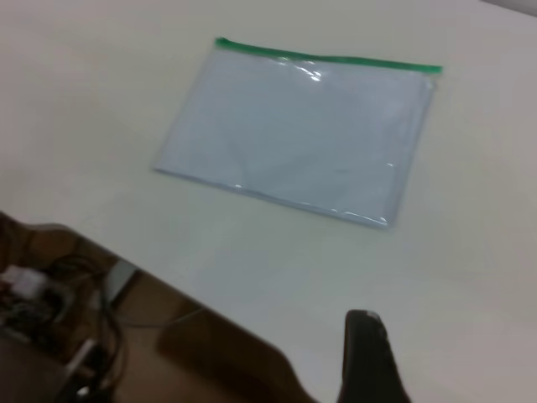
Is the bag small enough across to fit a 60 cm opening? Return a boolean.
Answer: true
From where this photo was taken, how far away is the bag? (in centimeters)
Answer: I'd say 65.2 cm.
